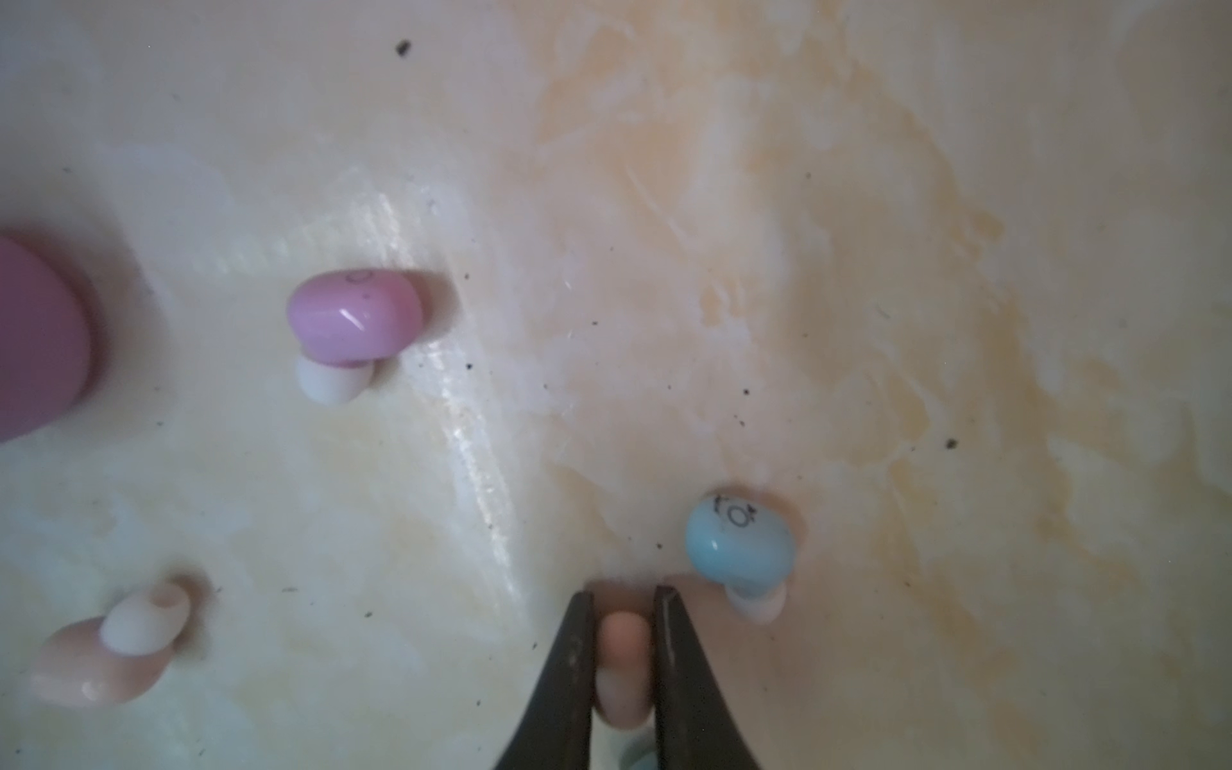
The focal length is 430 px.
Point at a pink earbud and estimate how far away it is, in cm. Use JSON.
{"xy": [353, 311], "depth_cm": 7.3}
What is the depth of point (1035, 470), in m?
0.092
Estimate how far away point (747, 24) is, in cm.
7.7
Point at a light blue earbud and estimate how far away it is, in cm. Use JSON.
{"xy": [738, 538], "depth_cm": 8.1}
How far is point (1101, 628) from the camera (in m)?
0.099
